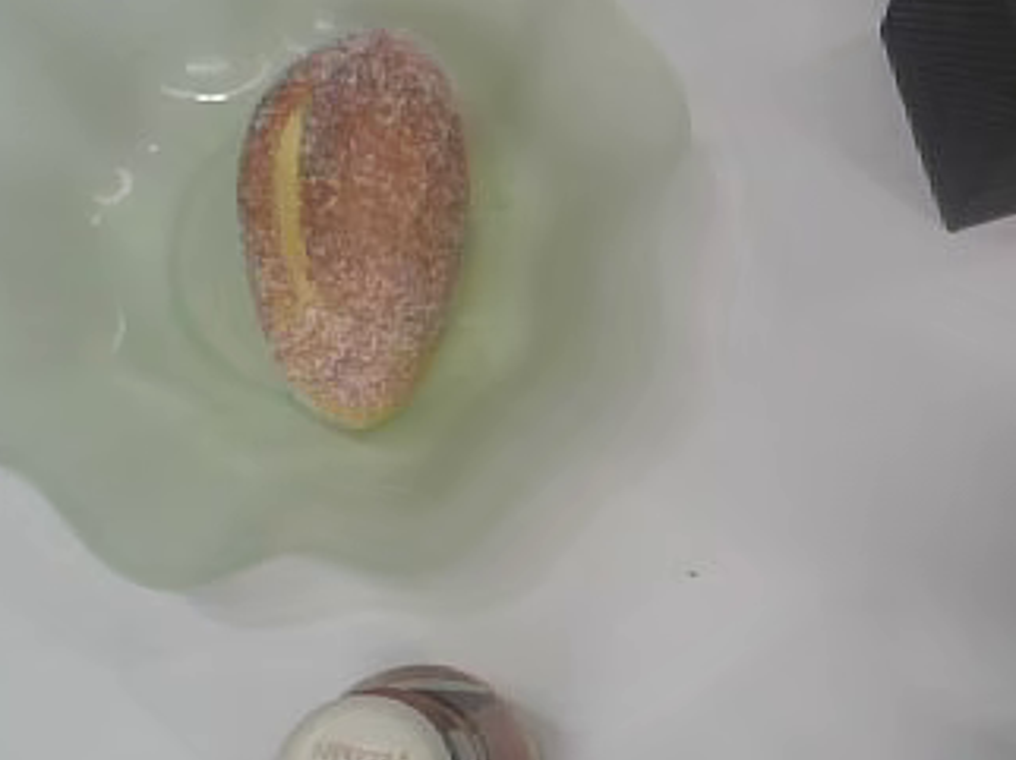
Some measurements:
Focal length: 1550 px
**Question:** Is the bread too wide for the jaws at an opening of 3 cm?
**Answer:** Yes.

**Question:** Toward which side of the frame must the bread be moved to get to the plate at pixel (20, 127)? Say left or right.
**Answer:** Left.

